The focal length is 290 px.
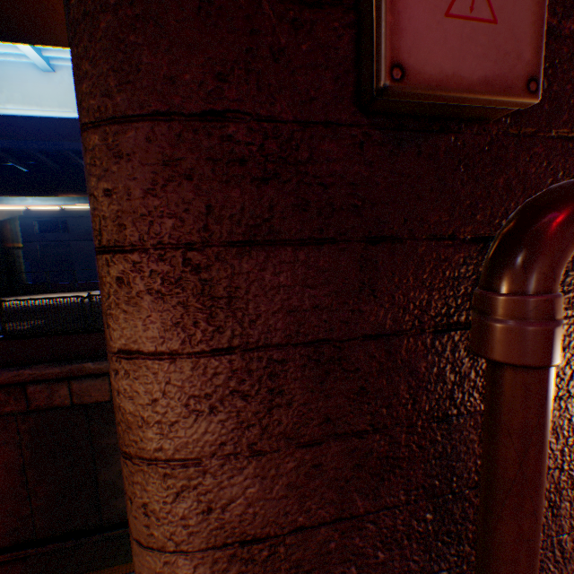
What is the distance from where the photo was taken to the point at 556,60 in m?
1.19

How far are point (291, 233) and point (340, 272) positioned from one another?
0.78 feet

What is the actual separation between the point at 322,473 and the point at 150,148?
1384 mm

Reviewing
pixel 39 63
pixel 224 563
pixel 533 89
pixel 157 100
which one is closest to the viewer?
pixel 157 100

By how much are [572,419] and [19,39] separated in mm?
9605

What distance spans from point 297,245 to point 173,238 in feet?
1.41

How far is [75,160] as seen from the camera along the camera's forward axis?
16953 mm

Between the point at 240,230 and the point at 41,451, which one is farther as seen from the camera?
the point at 41,451

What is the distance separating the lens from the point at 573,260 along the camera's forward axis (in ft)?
4.37

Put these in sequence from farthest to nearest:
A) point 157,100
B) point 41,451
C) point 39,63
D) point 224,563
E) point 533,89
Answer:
1. point 41,451
2. point 39,63
3. point 224,563
4. point 533,89
5. point 157,100

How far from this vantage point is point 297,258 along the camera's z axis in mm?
1058

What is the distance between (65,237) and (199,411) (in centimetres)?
4650

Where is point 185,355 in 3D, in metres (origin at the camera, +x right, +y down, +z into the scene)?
(-0.36, 0.25, 1.03)

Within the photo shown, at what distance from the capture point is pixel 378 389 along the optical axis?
120 cm

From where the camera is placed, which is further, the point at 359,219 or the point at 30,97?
the point at 30,97

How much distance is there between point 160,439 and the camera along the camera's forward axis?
1.07 meters

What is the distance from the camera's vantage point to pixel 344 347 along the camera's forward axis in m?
1.14

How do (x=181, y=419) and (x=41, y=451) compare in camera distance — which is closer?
(x=181, y=419)

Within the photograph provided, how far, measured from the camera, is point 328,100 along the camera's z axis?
1013 mm

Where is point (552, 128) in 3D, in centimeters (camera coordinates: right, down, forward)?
(113, -67, 122)

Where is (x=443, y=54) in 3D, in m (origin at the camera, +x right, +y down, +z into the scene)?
(0.49, -0.73, 0.89)

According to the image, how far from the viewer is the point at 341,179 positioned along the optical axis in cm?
106

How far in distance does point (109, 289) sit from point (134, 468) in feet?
2.31
